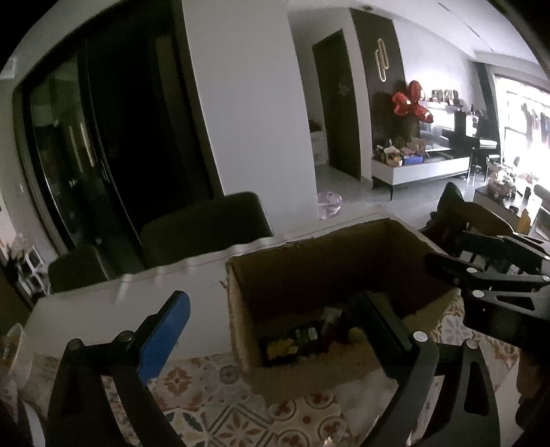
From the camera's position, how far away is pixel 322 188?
2.596m

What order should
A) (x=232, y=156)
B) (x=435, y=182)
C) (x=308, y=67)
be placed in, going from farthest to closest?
1. (x=308, y=67)
2. (x=435, y=182)
3. (x=232, y=156)

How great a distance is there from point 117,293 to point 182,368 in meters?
0.329

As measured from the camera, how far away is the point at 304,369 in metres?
0.140

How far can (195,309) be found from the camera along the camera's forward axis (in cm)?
37.9

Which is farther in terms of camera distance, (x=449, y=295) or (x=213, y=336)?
(x=213, y=336)

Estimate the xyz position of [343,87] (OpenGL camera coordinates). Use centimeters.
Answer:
(92.0, 190.6, -215.2)

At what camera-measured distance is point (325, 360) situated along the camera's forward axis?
0.446ft

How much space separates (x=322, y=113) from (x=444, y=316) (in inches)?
133.76

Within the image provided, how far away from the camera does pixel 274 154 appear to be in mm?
1186

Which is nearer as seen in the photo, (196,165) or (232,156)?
(232,156)

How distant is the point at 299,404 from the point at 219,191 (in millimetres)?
1167

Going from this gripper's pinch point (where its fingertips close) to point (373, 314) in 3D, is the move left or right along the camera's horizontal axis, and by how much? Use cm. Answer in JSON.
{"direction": "right", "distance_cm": 4.8}

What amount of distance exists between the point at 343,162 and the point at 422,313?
10.154ft

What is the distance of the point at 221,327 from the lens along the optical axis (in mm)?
336

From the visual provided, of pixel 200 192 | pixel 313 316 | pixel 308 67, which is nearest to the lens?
pixel 313 316

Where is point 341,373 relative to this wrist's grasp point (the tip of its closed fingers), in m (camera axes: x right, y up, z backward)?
(0.070, -0.107, -0.043)

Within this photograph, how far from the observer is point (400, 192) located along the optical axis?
2143mm

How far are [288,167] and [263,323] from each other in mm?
1084

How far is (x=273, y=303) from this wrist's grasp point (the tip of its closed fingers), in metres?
0.182

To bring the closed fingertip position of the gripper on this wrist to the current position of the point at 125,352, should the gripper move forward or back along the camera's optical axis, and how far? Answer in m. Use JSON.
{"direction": "back", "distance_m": 0.074}

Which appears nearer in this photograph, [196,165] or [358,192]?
[196,165]

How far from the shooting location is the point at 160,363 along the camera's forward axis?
71 millimetres

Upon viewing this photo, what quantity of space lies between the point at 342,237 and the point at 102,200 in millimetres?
1558

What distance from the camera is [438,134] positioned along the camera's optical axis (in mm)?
2078

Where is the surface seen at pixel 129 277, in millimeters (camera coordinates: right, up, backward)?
(-414, -125, -499)

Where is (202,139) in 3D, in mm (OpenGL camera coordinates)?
(-384, 516, -1033)
